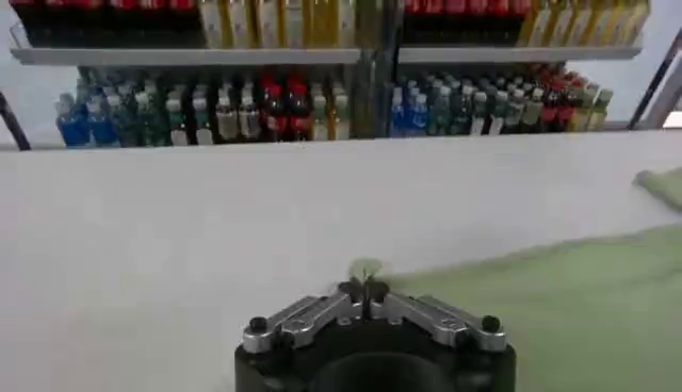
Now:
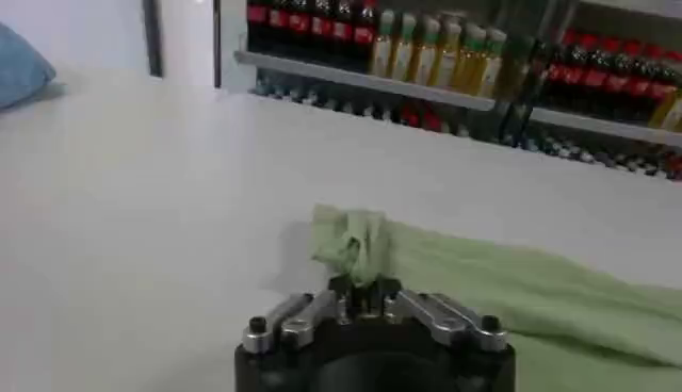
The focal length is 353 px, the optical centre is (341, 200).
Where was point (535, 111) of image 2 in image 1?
[402, 52]
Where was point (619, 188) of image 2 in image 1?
[465, 170]
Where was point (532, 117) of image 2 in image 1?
[401, 60]
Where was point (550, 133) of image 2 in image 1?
[429, 70]
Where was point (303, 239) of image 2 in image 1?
out of view
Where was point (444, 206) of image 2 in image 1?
[162, 330]
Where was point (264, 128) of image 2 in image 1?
out of view
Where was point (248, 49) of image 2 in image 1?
[32, 44]
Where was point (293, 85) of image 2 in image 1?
[125, 75]
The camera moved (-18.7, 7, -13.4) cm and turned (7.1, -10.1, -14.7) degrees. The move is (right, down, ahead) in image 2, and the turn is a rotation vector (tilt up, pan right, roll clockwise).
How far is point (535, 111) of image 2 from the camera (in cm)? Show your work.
Same point in image 1: (402, 52)
Lens distortion: small
Corrected for the turn = (402, 52) rotated by (-7.1, 10.1, 14.7) degrees = (496, 122)
Disparity in x = 496 - 535 = -39 px
Pixels from centre = 496 - 341 = 155 px
Depth = (focal length * move right - pixels from centre * move ahead) / disparity = (353 * (-18.7) - 155 * (-13.4)) / (-39) = (-6601.1 - (-2077)) / (-39) = -4524.1 / (-39) = 116.0 cm
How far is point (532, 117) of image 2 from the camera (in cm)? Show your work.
Same point in image 1: (401, 60)
Lens distortion: small
Corrected for the turn = (401, 60) rotated by (-7.1, 10.1, 14.7) degrees = (493, 130)
Disparity in x = 493 - 532 = -39 px
Pixels from centre = 493 - 341 = 152 px
Depth = (focal length * move right - pixels from centre * move ahead) / disparity = (353 * (-18.7) - 152 * (-13.4)) / (-39) = (-6601.1 - (-2036.8)) / (-39) = -4564.3 / (-39) = 117.0 cm
